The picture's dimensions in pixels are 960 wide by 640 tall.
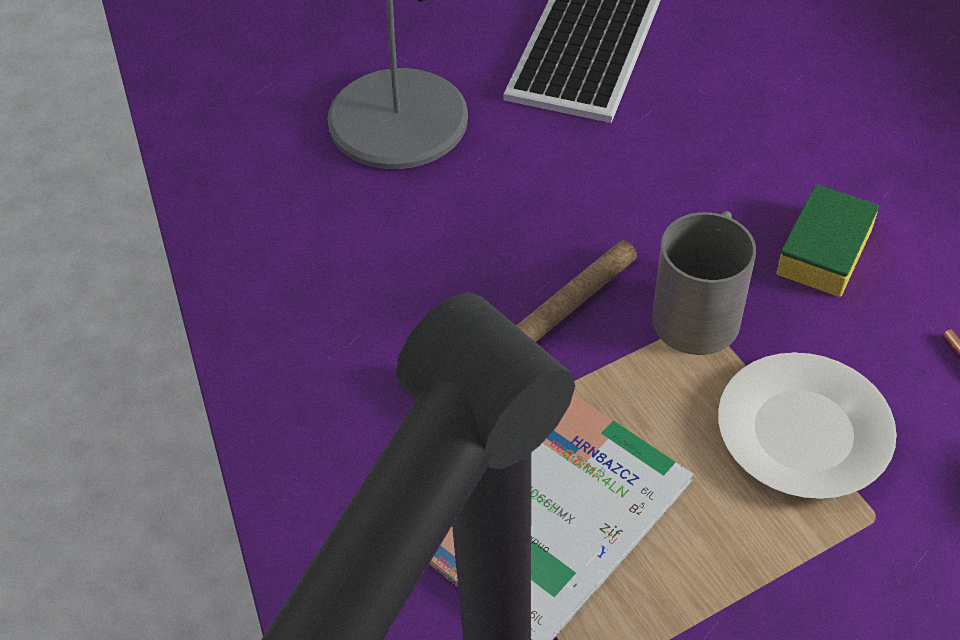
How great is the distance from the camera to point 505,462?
0.551 m

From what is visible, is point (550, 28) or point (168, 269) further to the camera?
point (168, 269)

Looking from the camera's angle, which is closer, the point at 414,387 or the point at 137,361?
the point at 414,387

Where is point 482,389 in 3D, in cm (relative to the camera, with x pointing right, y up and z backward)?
(0.1, -2.8, -52.6)

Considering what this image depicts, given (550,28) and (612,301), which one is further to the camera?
(550,28)

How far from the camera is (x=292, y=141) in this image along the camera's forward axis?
4.833 feet

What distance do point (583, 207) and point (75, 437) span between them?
3.975 feet

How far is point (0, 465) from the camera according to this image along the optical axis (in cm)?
220.3

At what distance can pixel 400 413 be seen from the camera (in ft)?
4.050

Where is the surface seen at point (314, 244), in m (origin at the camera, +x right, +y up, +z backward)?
(-0.176, 0.080, -1.373)

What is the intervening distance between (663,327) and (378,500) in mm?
792

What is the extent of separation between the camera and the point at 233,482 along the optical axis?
1190 mm

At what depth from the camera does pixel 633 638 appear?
1085 mm

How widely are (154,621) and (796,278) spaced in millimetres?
1201

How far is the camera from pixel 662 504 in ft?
3.778

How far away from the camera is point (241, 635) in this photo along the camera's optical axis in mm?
1998

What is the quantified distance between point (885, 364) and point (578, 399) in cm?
30.5
